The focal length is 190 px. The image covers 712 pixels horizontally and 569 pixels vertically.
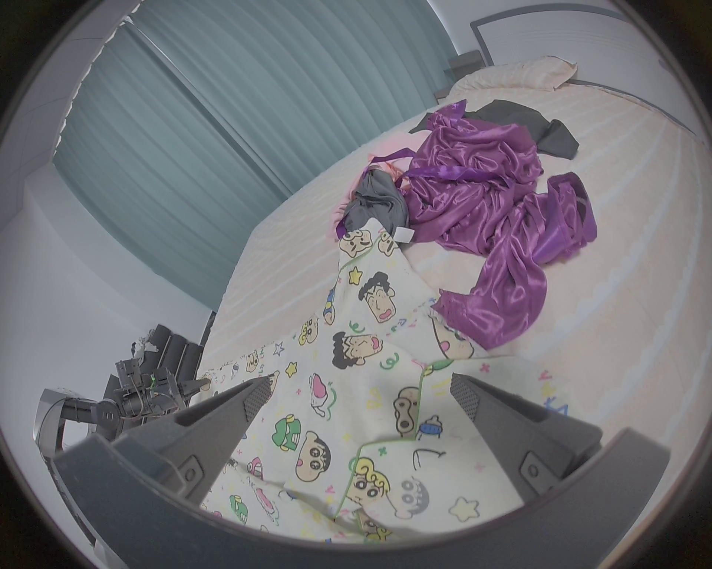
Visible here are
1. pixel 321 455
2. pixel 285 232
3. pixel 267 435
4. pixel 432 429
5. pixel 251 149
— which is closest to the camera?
pixel 432 429

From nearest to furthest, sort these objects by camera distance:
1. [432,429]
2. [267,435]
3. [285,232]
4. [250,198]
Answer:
[432,429], [267,435], [285,232], [250,198]

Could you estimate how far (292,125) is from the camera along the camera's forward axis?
1.035 meters

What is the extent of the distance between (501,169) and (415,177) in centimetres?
12.0

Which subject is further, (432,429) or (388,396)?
(388,396)

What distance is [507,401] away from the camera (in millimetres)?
53

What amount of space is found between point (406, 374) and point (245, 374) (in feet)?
0.987

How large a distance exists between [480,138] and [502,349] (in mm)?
265

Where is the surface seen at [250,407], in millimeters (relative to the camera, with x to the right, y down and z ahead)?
(-46, 54, 70)

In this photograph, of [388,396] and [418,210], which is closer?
[388,396]

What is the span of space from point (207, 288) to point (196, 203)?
3.100 ft

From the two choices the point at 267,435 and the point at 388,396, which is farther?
the point at 267,435

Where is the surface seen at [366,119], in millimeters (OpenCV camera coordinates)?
(79, -1169, 1104)

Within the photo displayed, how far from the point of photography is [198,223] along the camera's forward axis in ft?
4.355

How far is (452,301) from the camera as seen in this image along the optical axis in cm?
15.7

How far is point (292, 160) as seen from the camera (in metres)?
1.191

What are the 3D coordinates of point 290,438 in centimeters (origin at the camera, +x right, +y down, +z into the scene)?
(-7.7, 18.4, 18.4)

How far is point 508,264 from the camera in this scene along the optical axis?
0.158m

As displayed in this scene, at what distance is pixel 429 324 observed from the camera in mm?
158

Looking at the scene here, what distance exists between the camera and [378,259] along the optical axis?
0.238 meters

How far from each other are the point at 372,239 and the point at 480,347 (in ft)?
0.590

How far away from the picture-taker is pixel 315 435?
0.167 m

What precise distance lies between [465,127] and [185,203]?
189.1cm
